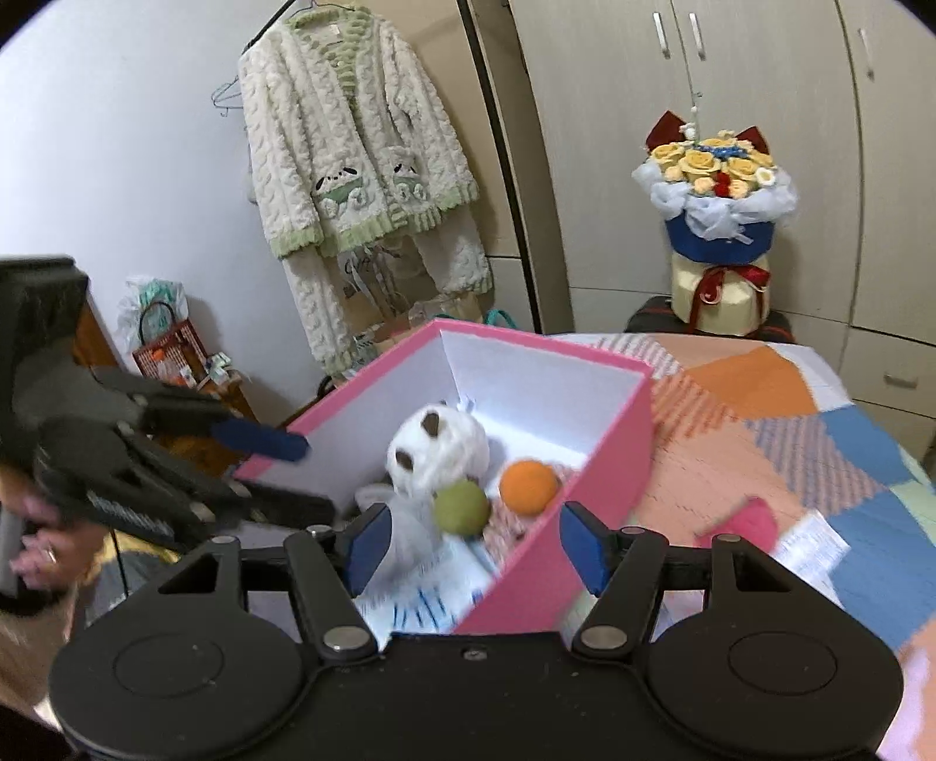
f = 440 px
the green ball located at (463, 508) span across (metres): 0.040
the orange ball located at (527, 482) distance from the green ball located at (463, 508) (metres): 0.048
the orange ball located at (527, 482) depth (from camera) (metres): 0.287
